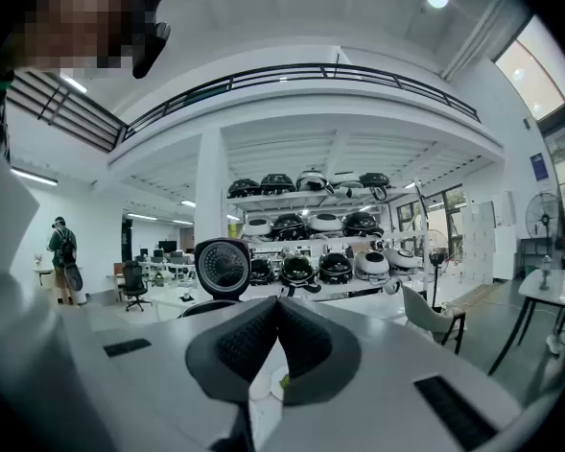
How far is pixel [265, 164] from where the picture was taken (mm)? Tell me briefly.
Pixel [265, 164] sits 2649 millimetres from the camera.
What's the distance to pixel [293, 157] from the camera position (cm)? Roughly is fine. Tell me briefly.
The distance from the camera to pixel [293, 157] is 248 centimetres.
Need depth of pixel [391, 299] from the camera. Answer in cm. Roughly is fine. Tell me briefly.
Pixel [391, 299] has a depth from the camera of 141 centimetres.
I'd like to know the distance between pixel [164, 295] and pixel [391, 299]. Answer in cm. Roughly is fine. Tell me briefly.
The 3D distance between pixel [164, 295] and pixel [391, 299] comes to 300 centimetres.
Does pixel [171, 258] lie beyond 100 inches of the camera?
yes
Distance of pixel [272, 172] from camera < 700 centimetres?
yes
